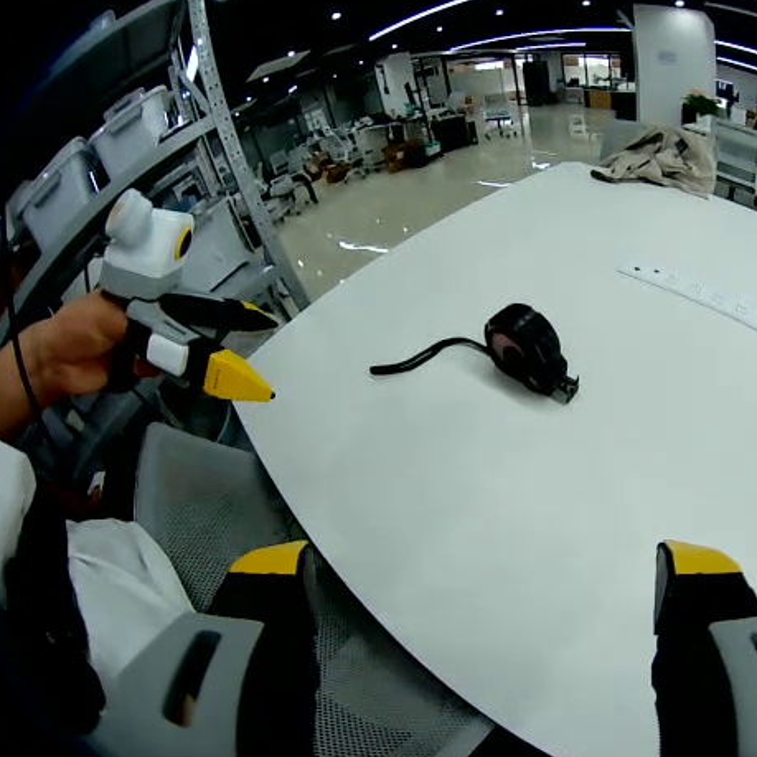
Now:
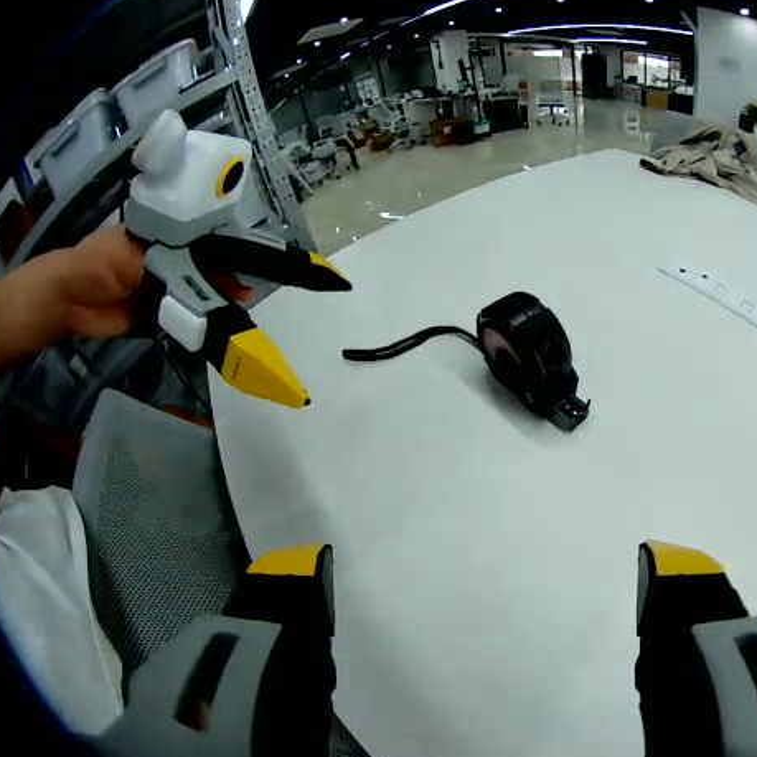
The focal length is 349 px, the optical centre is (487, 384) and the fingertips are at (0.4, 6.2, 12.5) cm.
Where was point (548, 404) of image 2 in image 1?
[548, 384]
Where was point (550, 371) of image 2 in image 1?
[547, 359]
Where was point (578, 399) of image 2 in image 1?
[569, 378]
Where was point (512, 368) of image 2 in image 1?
[517, 361]
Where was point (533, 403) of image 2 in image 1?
[536, 384]
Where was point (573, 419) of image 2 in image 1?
[568, 393]
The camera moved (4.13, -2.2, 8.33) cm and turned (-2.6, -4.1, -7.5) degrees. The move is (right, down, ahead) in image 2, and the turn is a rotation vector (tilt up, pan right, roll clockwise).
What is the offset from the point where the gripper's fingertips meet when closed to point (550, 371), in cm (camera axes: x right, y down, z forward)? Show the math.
Same point in image 1: (547, 359)
Lens distortion: small
Corrected for the turn = (547, 359) rotated by (2.6, 4.1, 7.5) degrees = (577, 352)
Parallax in x = 577 - 550 = 27 px
Pixels from centre = 577 - 487 = 90 px
Depth = (focal length * move right - pixels from centre * move ahead) / parallax = (349 * 4.13 - 90 * 8.33) / 27 = (1441.37 - 749.7) / 27 = 691.67 / 27 = 25.6 cm
Right of the camera = (x - centre x) * depth / focal length = (550 - 487) * 25.6 / 349 = 4.6 cm
Down from the camera = (y - centre y) * depth / focal length = (371 - 384) * 25.6 / 349 = -1.0 cm
From the fingertips = (right, down, depth) - fingertips = (4.6, -1.0, 25.6) - (0.4, 6.2, 12.5) = (4.2, -7.2, 13.1) cm
If I closed now, would that point be between the fingertips? no
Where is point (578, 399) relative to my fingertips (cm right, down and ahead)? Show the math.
Same point in image 1: (569, 378)
Lens distortion: small
Corrected for the turn = (569, 378) rotated by (2.6, 4.1, 7.5) degrees = (597, 375)
Parallax in y = 375 - 399 = -24 px
Pixels from centre = 375 - 384 = -9 px
Depth = (focal length * move down - pixels from centre * move ahead) / parallax = (349 * (-2.2) - (-9) * 8.33) / (-24) = (-767.8 - (-74.97)) / (-24) = -692.83 / (-24) = 28.9 cm
Right of the camera = (x - centre x) * depth / focal length = (578 - 487) * 28.9 / 349 = 7.5 cm
Down from the camera = (y - centre y) * depth / focal length = (399 - 384) * 28.9 / 349 = 1.2 cm
From the fingertips = (right, down, depth) - fingertips = (7.5, 1.2, 28.9) - (0.4, 6.2, 12.5) = (7.1, -5.0, 16.4) cm
If I closed now, would that point be between the fingertips? no
